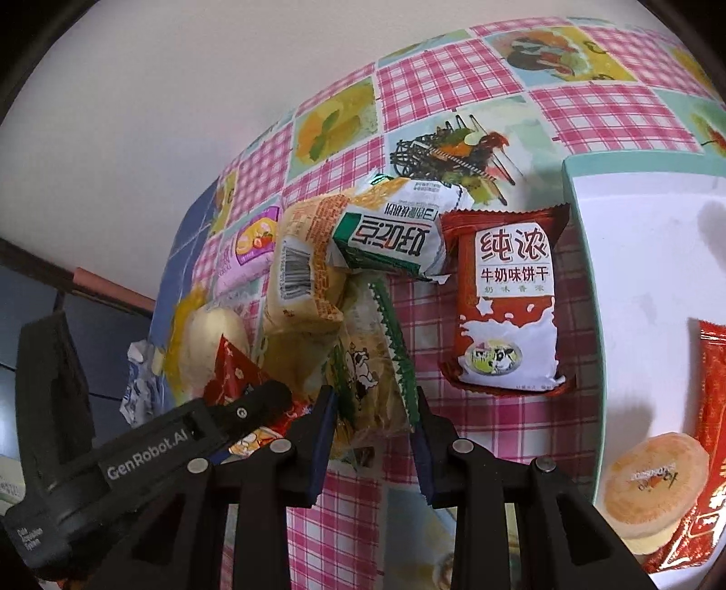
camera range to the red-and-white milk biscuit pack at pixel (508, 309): 9 centimeters.
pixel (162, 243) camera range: 67 centimeters.
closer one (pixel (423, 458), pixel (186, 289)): Pixel (423, 458).
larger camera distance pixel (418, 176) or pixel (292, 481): Pixel (418, 176).
